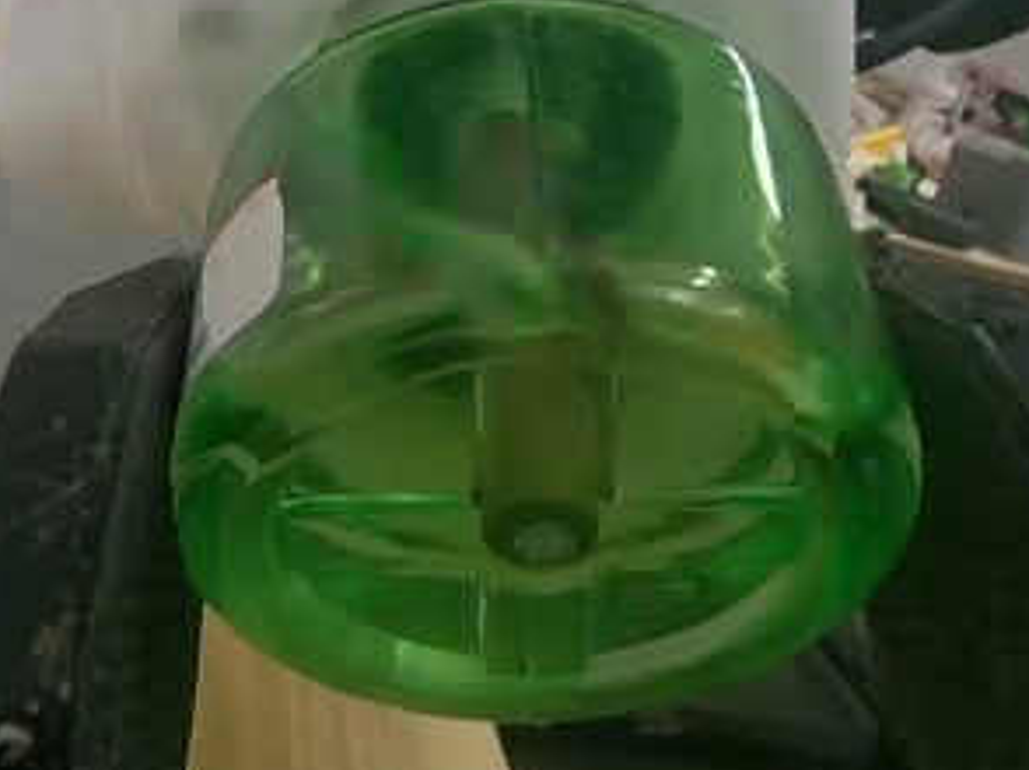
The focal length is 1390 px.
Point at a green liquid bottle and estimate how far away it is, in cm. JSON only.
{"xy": [547, 439], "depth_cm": 7.3}
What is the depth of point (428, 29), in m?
0.083
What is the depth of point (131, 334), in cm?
8.0
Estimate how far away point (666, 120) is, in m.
0.078
